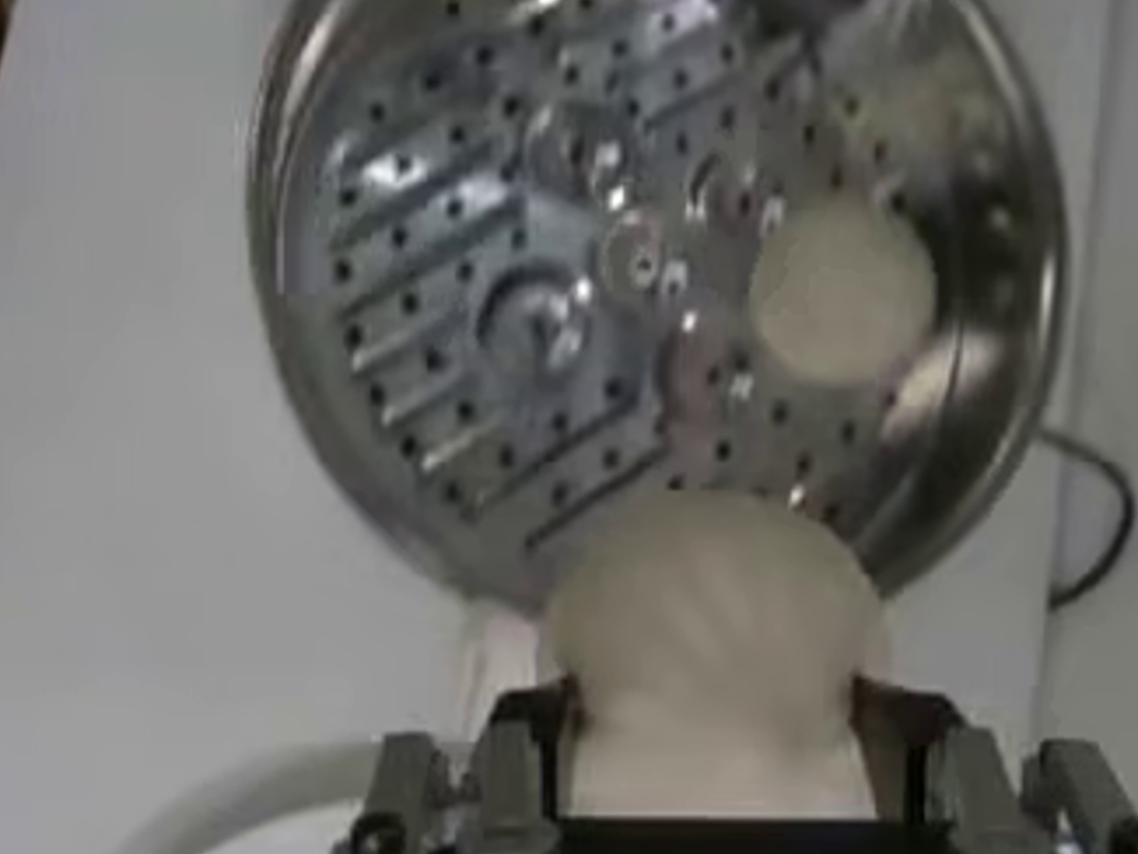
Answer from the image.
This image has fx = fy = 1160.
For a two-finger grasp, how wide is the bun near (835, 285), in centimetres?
That'd be about 7.4 centimetres.

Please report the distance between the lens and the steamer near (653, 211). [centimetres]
46.6 centimetres, roughly.

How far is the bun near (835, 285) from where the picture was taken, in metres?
0.452 metres.

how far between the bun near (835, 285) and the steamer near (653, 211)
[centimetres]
The distance is about 7.9 centimetres.

